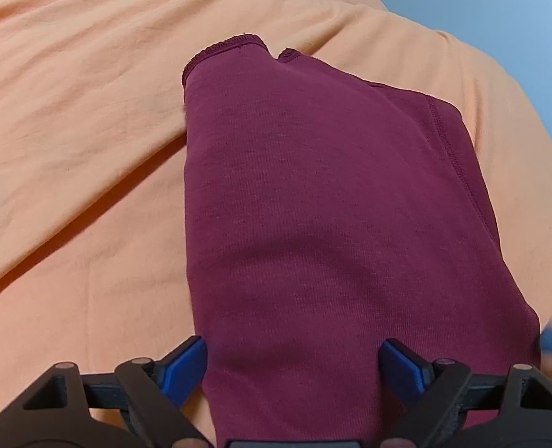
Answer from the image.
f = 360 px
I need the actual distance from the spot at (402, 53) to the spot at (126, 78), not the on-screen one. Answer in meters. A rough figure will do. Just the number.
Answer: 0.29
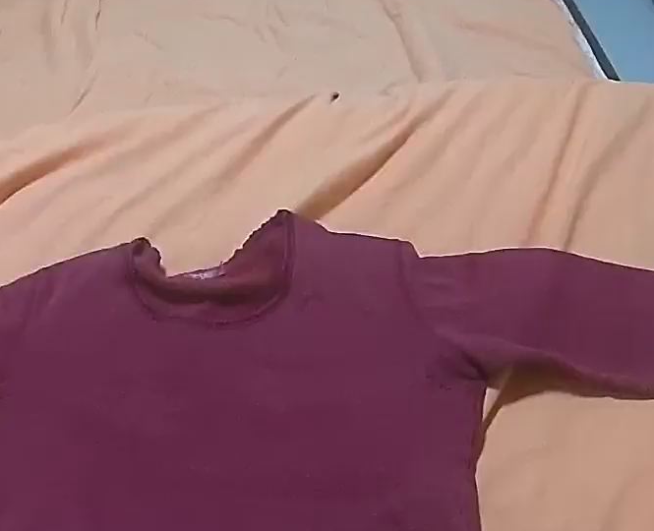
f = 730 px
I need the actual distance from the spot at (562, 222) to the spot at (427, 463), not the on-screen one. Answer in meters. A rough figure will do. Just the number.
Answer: 0.28
